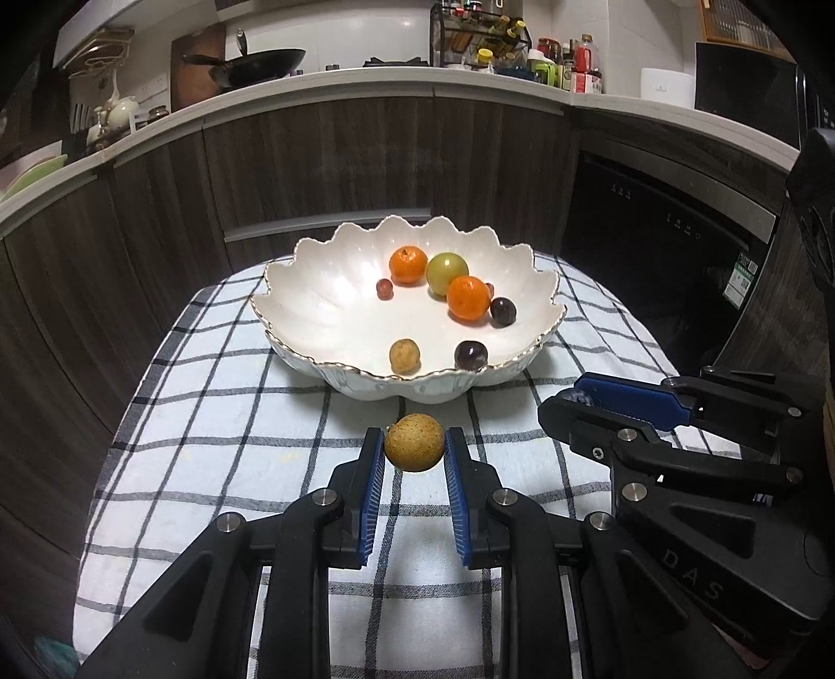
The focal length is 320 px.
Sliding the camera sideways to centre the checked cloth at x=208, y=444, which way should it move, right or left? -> left
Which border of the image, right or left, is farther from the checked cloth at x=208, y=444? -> right
